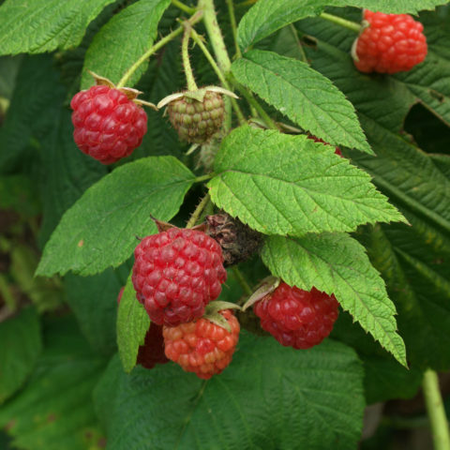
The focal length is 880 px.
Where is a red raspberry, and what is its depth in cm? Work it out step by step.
Location: (177, 275)
Endpoints: (155, 322), (199, 232)
Size in the image = √((199 − 155)² + (322 − 232)²) = 100 px
Physical size ≈ 2.0 cm
Depth = focal length × physical size ÷ size in the image = 880 × 2.0 ÷ 100 = 17.6 cm
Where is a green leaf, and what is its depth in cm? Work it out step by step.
Location: (292, 185)
Endpoints: (216, 164), (401, 217)
Size in the image = √((401 − 216)² + (217 − 164)²) = 192 px
Physical size ≈ 3.8 cm
Depth = focal length × physical size ÷ size in the image = 880 × 3.8 ÷ 192 = 17.4 cm
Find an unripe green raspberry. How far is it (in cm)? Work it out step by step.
Location: (197, 117)
Endpoints: (172, 124), (224, 109)
Size in the image = √((224 − 172)² + (124 − 109)²) = 54 px
Physical size ≈ 1.1 cm
Depth = focal length × physical size ÷ size in the image = 880 × 1.1 ÷ 54 = 17.9 cm
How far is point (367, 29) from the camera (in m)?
0.22
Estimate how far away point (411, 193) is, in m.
0.23
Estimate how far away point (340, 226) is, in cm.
16.7
